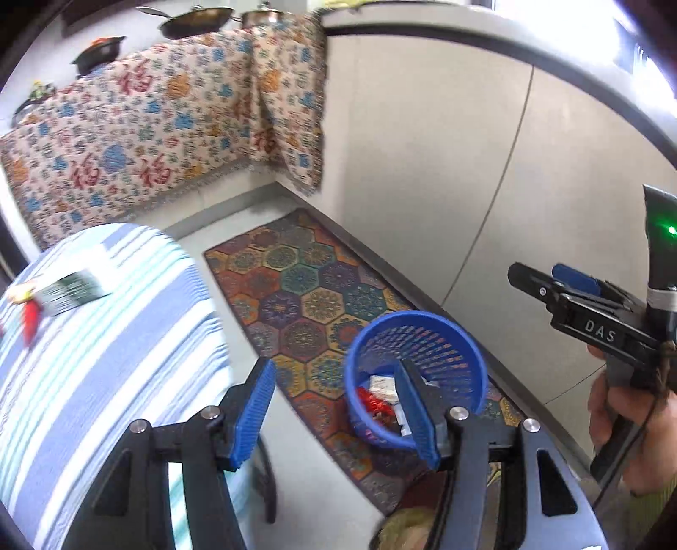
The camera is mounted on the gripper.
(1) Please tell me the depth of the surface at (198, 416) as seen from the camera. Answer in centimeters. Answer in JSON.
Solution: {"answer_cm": 7}
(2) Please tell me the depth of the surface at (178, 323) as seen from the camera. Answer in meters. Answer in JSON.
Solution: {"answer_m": 0.18}
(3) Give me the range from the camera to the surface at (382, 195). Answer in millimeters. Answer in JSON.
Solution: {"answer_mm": 625}
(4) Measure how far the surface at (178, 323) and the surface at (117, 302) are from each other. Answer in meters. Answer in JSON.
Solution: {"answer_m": 0.09}
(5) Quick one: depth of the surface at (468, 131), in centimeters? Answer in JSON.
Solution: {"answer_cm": 36}
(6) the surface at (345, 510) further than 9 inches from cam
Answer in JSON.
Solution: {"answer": true}
